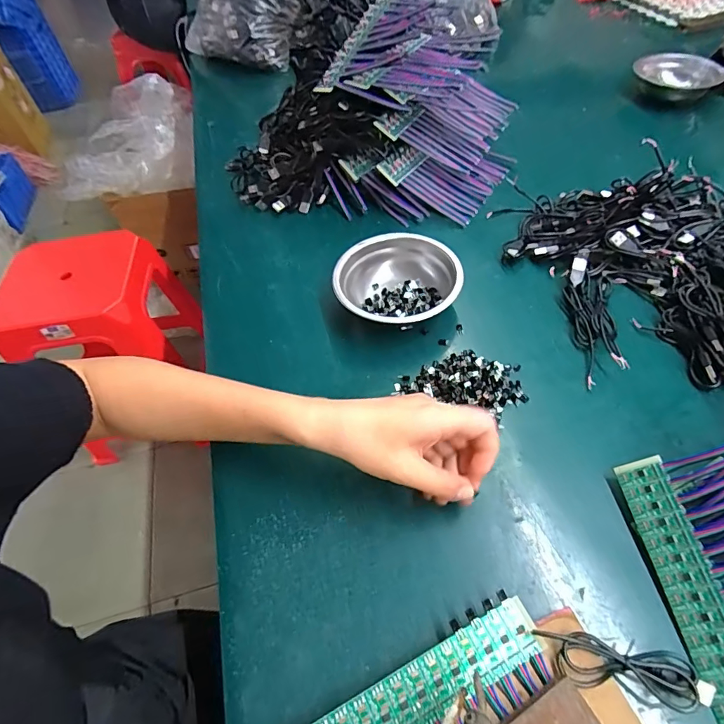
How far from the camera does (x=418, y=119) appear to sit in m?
0.573

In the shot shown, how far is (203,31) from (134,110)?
3.000 feet

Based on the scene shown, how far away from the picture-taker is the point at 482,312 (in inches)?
18.01

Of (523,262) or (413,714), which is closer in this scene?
(413,714)

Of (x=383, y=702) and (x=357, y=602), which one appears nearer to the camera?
(x=383, y=702)

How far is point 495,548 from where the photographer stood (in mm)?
315

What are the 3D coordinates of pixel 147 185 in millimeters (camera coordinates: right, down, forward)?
(-638, -526, 1384)

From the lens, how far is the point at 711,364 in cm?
37.6

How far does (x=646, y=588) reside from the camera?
0.296 m

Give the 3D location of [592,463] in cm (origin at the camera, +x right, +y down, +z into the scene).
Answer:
(19.2, 8.5, 35.1)

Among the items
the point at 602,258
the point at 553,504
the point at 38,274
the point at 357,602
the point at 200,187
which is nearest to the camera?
the point at 357,602

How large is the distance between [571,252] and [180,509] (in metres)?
1.059

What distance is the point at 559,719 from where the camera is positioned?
0.225 meters

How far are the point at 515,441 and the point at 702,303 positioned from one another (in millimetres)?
229

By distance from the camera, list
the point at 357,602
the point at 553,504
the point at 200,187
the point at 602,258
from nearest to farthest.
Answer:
the point at 357,602 < the point at 553,504 < the point at 602,258 < the point at 200,187

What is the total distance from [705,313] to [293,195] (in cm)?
49.3

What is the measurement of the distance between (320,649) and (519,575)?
0.480 ft

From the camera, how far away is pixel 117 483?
125.0 cm

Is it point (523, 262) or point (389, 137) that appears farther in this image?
point (389, 137)

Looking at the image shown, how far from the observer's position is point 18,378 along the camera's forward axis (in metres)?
0.312

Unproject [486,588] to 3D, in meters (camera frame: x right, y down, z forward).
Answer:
(0.089, 0.161, 0.300)

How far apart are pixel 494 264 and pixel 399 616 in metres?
0.377

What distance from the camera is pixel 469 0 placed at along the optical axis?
818 millimetres
